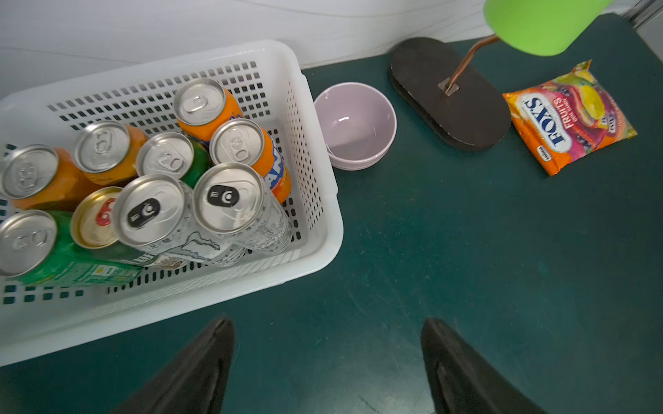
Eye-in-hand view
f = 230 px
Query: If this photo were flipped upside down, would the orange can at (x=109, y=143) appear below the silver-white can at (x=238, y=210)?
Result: Yes.
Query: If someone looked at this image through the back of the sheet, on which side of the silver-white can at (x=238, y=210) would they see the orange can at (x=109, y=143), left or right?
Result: Right.
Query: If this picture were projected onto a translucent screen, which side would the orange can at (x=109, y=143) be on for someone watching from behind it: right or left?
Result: Right.
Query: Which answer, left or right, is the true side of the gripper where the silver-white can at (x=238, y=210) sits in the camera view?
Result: Left.
